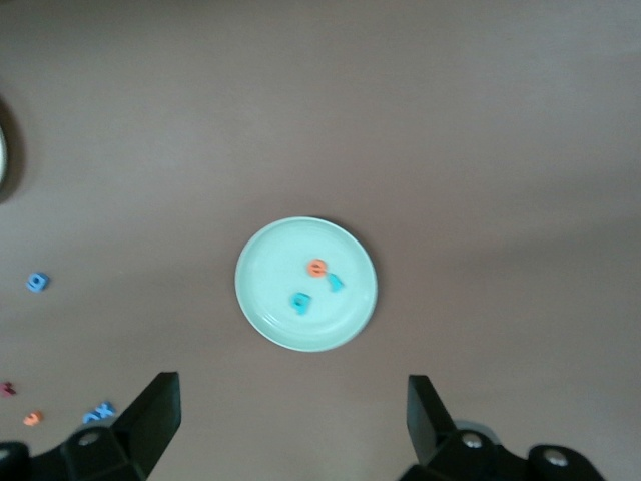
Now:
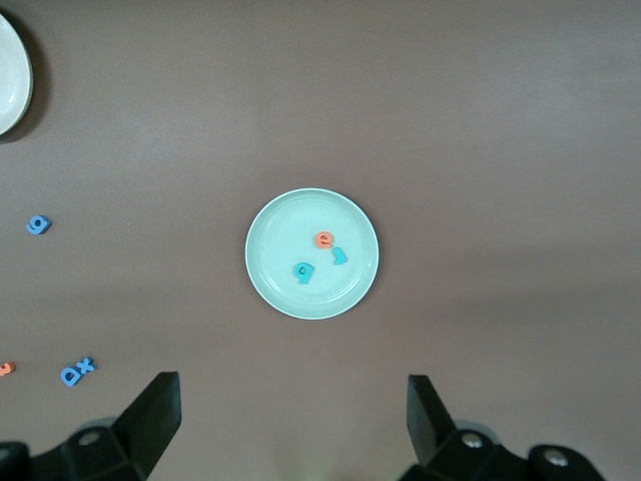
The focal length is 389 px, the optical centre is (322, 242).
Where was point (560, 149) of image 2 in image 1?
[568, 139]
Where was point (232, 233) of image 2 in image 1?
[223, 270]
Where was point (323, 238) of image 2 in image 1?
[315, 267]
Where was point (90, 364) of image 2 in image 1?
[108, 408]
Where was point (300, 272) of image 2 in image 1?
[297, 302]
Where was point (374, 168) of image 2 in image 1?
[359, 186]
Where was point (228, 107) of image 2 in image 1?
[199, 142]
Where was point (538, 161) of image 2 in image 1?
[543, 156]
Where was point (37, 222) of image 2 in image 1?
[36, 280]
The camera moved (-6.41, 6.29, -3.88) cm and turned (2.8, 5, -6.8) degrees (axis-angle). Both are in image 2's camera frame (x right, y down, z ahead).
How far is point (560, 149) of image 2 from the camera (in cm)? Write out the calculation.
Same point in image 1: (568, 139)
Lens distortion: small
Corrected for the turn = (568, 139) rotated by (-2.8, -5, 6.8) degrees = (529, 190)
Disparity in y = 190 - 149 = 41 px
Pixels from centre = 190 - 242 = -52 px
Depth = (focal length * move down - pixels from centre * move ahead) / disparity = (389 * 6.29 - (-52) * (-3.88)) / 41 = (2446.81 - 201.76) / 41 = 2245.05 / 41 = 54.8 cm
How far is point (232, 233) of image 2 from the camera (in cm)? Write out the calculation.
Same point in image 1: (223, 270)
Lens distortion: small
Corrected for the turn = (223, 270) rotated by (-2.8, -5, 6.8) degrees = (182, 276)
Disparity in x = 182 - 232 = -50 px
Pixels from centre = 182 - 322 = -140 px
Depth = (focal length * move right - pixels from centre * move ahead) / disparity = (389 * (-6.41) - (-140) * (-3.88)) / (-50) = (-2493.49 - 543.2) / (-50) = -3036.69 / (-50) = 60.7 cm
